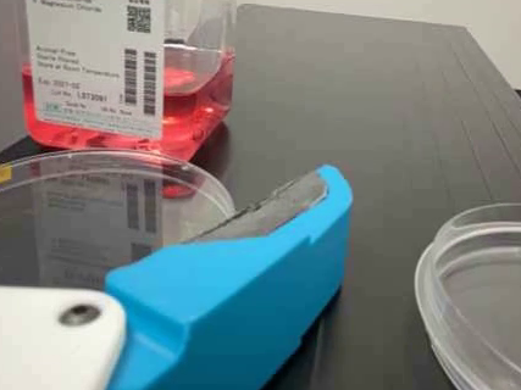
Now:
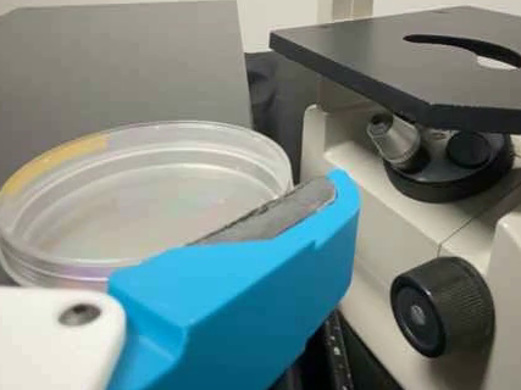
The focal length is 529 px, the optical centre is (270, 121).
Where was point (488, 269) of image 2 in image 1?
out of view
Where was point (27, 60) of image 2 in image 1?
[284, 64]
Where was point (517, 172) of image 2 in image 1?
out of view
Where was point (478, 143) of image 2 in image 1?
out of view
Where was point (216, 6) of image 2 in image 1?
[449, 31]
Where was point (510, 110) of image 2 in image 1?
out of view
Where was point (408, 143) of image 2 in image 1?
out of view
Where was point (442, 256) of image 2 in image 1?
out of view
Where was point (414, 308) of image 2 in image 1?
out of view
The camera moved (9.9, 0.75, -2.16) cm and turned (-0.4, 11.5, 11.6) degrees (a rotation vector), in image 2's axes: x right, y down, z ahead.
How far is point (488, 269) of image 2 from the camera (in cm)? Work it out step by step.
Same point in image 1: out of view, so can't triangulate
Estimated depth ≈ 24.2 cm
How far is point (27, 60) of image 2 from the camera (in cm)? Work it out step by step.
Same point in image 1: (284, 64)
Lens distortion: small
Corrected for the turn = (284, 64) rotated by (0.4, -11.5, -11.6) degrees = (165, 68)
Parallax in x = 165 − 27 = 138 px
Pixels from centre = 165 − 270 = -105 px
Depth = (focal length × move right − pixels from centre × move ahead) / parallax = (529 × 9.9 − (-105) × (-2.16)) / 138 = (5237.1 − 226.8) / 138 = 5010.3 / 138 = 36.3 cm
